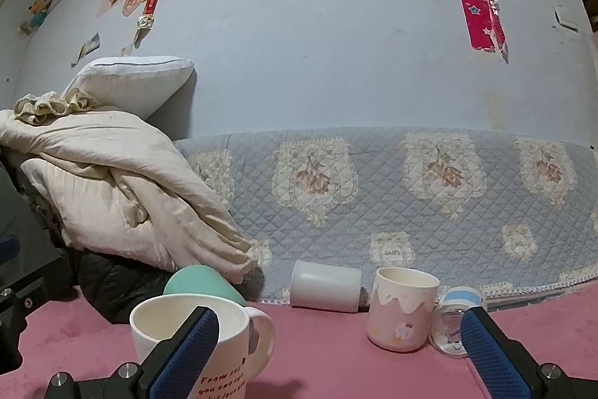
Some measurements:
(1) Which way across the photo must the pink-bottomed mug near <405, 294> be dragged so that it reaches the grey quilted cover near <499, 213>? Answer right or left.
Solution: Right
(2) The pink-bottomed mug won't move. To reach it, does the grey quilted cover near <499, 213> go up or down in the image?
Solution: Down
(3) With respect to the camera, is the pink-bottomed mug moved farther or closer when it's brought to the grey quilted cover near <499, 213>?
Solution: Farther
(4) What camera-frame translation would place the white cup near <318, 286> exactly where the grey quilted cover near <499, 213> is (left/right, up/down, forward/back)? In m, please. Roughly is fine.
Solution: Right: 0.37 metres; up: 0.12 metres; forward: 0.13 metres
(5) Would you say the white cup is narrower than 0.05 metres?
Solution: No
